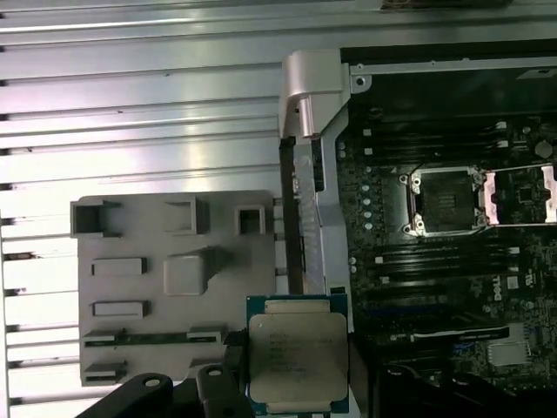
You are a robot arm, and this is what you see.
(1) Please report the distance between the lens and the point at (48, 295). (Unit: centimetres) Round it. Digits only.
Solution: 38
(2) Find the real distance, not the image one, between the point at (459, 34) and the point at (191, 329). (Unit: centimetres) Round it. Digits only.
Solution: 46
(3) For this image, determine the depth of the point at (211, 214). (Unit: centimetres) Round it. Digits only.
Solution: 39
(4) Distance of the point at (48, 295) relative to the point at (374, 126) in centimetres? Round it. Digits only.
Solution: 41
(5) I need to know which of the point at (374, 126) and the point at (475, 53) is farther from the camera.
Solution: point at (374, 126)
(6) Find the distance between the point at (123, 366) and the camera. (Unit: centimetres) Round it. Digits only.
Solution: 37
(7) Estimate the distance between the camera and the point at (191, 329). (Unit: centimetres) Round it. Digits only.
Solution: 37
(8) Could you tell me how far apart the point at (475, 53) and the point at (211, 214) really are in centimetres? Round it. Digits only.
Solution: 28
